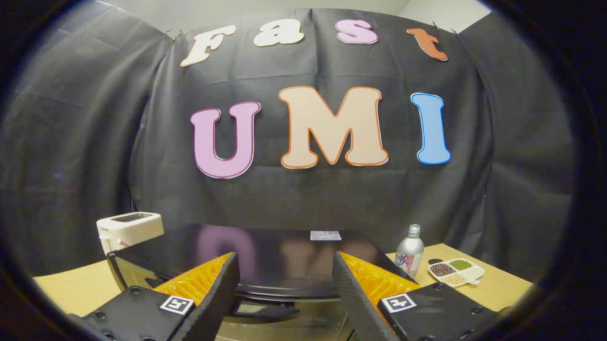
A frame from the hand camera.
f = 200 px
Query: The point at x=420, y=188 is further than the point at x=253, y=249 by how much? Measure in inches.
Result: 14.1
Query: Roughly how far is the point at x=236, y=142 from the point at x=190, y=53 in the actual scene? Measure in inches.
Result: 28.1
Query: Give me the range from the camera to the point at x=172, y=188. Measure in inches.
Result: 26.6
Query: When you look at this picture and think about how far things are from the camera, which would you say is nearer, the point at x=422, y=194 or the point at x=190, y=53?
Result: point at x=422, y=194
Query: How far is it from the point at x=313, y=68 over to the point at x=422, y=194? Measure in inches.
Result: 25.6
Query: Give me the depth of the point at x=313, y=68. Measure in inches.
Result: 25.5
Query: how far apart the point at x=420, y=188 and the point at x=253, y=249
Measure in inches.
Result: 23.5
